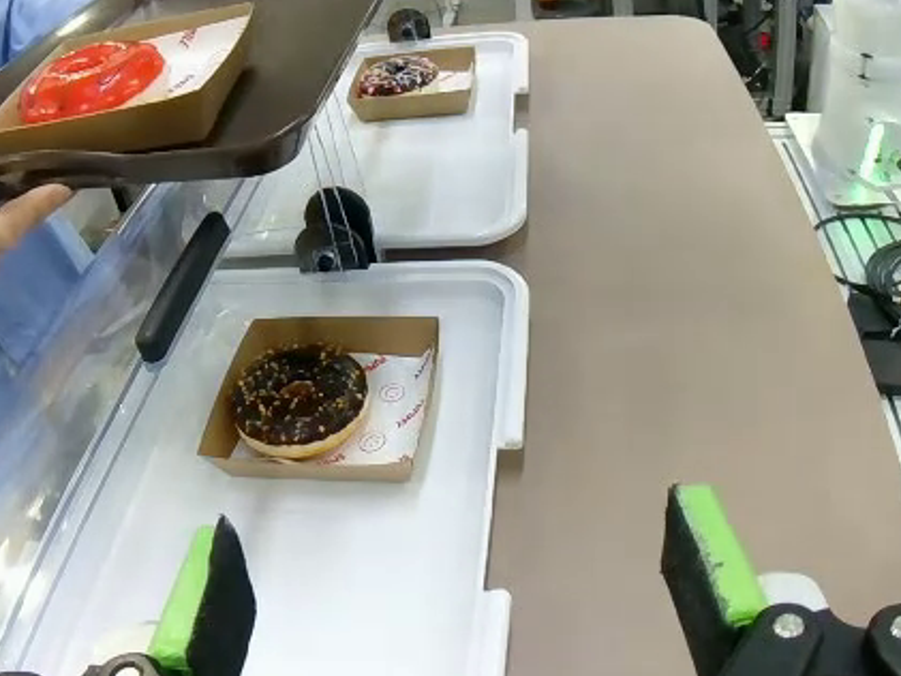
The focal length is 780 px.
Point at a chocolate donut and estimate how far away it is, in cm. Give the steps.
Pixel: (302, 396)
Endpoints: (232, 402), (367, 402)
Span in pixels = 367 - 232 = 135 px
True span ≈ 9.2 cm
Distance from the camera = focal length · true span / span in pixels = 780 · 9.2 / 135 = 53.2 cm
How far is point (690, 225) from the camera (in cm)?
63.2
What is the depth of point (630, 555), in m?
0.411
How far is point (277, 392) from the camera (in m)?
0.516
